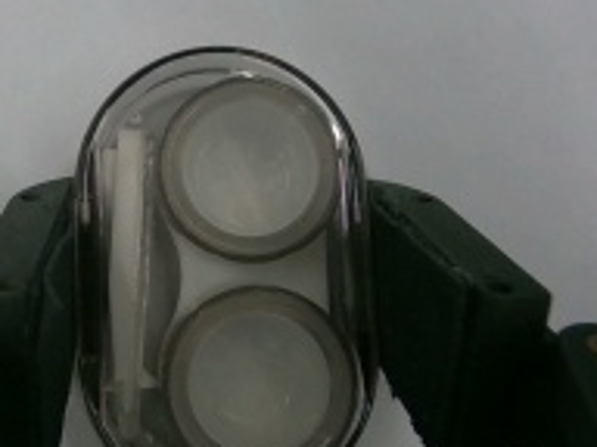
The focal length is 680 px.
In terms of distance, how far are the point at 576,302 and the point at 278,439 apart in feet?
0.209

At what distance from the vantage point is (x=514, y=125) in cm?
12.2

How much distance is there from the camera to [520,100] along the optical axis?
0.123 metres

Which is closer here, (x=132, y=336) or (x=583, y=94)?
(x=132, y=336)

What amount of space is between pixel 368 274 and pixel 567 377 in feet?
0.088

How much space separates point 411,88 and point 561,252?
1.43 inches

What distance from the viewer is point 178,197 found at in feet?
0.261

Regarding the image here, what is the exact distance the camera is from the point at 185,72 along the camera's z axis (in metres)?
0.087

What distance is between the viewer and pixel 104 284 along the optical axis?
7.9cm

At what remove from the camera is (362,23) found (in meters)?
0.119

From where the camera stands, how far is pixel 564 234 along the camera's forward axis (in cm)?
12.2

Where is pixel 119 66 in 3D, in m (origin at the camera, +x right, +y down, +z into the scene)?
(-0.030, -0.027, 0.110)

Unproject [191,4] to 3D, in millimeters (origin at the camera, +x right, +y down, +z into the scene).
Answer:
(-18, -38, 114)

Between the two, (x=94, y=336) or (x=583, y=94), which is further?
(x=583, y=94)

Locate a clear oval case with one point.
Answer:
(219, 274)

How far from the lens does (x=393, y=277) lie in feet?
0.280

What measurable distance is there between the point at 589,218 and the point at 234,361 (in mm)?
72
